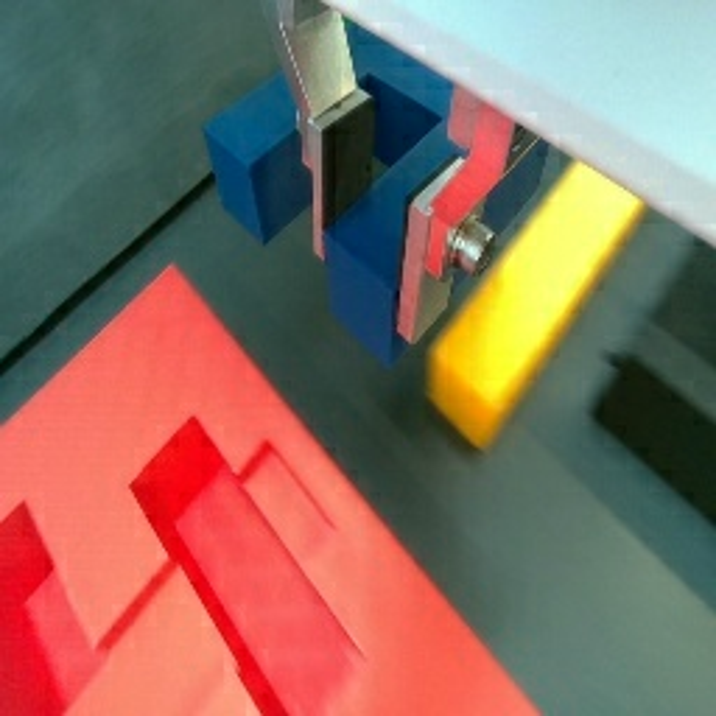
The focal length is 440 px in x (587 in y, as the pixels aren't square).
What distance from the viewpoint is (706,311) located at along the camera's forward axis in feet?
0.757

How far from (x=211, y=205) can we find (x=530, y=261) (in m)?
0.222

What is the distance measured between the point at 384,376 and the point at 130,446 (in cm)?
13.4

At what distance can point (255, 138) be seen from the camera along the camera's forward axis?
0.168 meters

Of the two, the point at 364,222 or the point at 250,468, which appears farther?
the point at 250,468

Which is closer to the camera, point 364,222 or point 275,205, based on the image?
point 364,222

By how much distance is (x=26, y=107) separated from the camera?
26.7 cm

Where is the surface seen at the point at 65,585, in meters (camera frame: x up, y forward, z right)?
(-0.066, 0.168, -0.110)

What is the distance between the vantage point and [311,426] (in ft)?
0.806

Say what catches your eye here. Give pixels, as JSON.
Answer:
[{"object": "red board", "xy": [169, 532]}]

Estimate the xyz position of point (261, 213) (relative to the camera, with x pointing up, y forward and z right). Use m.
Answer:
(0.044, 0.176, -0.035)

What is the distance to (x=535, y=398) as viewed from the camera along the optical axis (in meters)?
0.241

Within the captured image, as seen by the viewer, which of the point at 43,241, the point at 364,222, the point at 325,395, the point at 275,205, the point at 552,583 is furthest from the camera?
the point at 43,241

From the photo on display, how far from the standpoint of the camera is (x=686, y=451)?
7.80 inches

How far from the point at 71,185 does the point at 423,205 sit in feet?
0.885

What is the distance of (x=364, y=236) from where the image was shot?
14.0cm

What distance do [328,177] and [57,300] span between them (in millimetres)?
237

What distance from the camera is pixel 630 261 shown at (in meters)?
0.272
